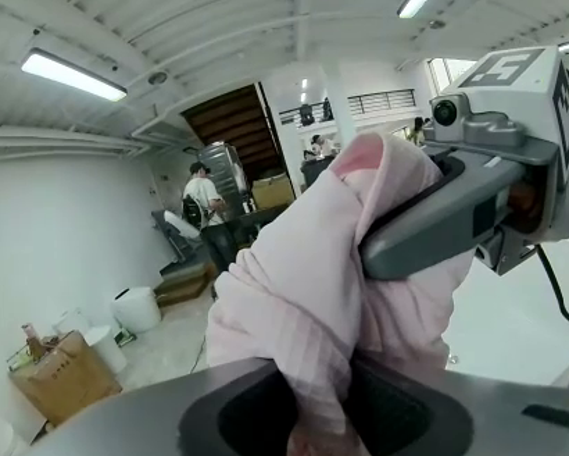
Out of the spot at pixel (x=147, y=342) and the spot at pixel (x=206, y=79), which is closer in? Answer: The spot at pixel (x=147, y=342)
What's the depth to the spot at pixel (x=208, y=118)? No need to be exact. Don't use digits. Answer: Three hundred forty-three centimetres
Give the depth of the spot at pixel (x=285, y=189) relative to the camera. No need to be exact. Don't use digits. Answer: Three hundred two centimetres
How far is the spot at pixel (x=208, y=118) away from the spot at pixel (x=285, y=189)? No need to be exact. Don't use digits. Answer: One hundred ninety-two centimetres
